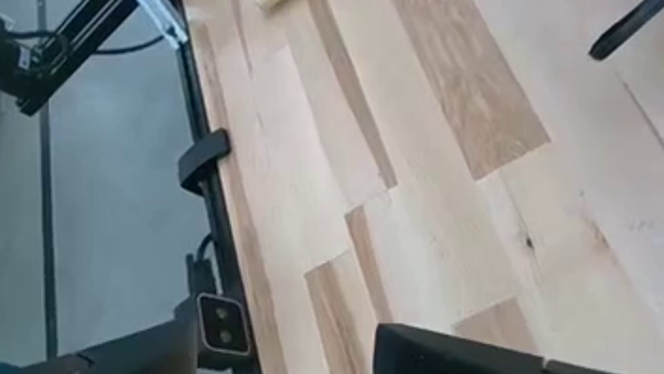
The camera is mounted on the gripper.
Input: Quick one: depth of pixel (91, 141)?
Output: Approx. 226.5 cm
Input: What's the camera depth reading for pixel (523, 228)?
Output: Approx. 35.7 cm
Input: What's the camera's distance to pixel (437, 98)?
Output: Approx. 41.7 cm
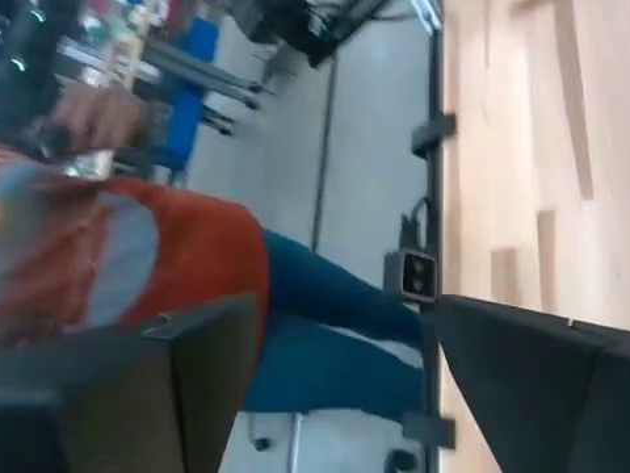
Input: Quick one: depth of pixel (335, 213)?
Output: Approx. 217.5 cm
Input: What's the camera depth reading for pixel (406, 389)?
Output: Approx. 93.4 cm
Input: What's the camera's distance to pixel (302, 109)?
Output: Approx. 277.9 cm
